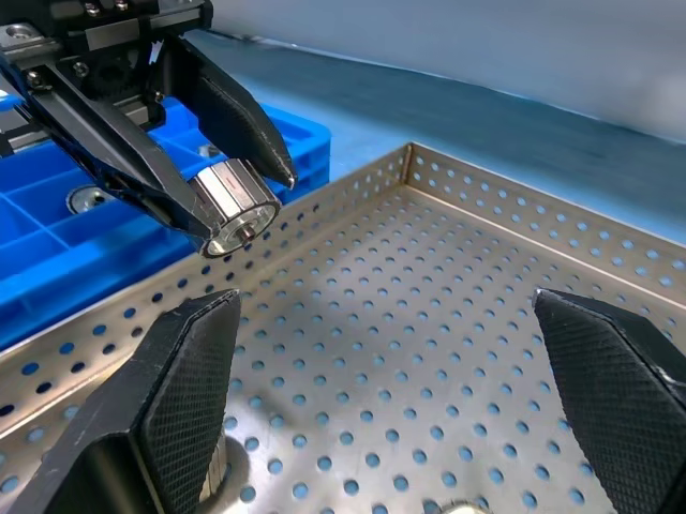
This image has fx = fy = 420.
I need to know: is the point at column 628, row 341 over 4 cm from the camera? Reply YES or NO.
YES
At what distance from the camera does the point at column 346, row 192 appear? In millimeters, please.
around 315 mm
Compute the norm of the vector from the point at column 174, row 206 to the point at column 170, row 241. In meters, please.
around 0.122 m
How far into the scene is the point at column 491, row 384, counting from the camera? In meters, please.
around 0.213 m
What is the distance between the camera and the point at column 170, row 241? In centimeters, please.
around 26.0 cm
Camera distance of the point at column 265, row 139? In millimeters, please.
around 174 mm
